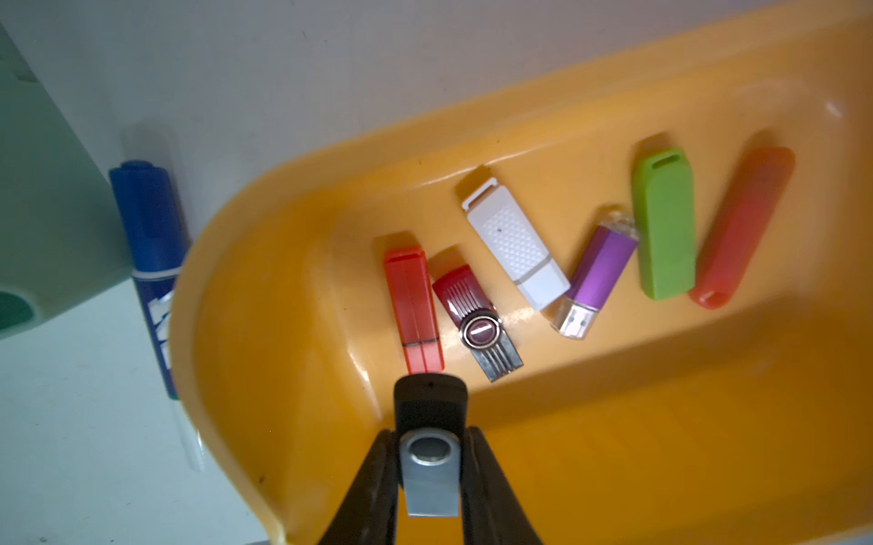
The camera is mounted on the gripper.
Q1. Give me the depth of the white usb flash drive. No need to be exact. Reply in plain English.
A1. The white usb flash drive has a depth from the camera of 12 centimeters.

Q2. I'd like the real length of the white usb flash drive, please. No need to be exact. Reply in plain English.
A2. At full length, the white usb flash drive measures close to 6 centimeters.

Q3. If you measured straight from the white usb flash drive at (498, 220) to the blue marker at (141, 182) with a ruler, what would you get? No need to be exact. Reply in plain English.
A3. The 3D distance between the white usb flash drive at (498, 220) and the blue marker at (141, 182) comes to 12 centimeters.

Q4. What depth would a depth sensor at the camera report for the blue marker? No need to be exact. Reply in plain English.
A4. Measured from the camera, the blue marker is 10 centimeters away.

Q5. Looking at the picture, what's the actual width of the white usb flash drive? No need to be exact. Reply in plain English.
A5. The white usb flash drive is roughly 2 centimeters across.

